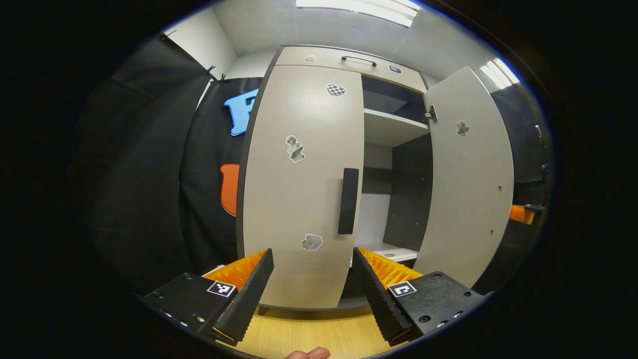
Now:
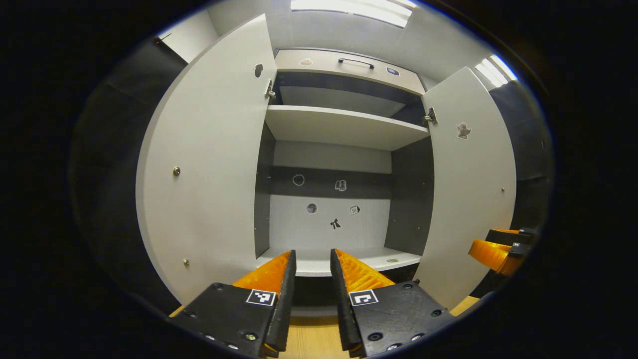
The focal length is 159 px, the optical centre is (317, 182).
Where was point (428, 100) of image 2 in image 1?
[429, 98]
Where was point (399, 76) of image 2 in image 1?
[402, 74]
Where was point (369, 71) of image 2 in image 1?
[371, 68]
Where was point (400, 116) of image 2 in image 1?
[401, 113]
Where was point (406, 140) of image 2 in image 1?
[407, 137]
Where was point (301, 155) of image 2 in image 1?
hidden
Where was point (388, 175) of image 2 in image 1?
[388, 170]
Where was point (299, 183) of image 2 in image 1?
hidden
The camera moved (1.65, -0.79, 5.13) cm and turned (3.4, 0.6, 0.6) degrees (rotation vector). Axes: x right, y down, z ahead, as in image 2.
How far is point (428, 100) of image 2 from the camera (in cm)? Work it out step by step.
In image 1: (429, 98)
Lens distortion: too large to triangulate
Depth: about 29.9 cm
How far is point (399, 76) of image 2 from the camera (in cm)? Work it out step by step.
In image 1: (402, 74)
Lens distortion: too large to triangulate
Depth: about 30.9 cm
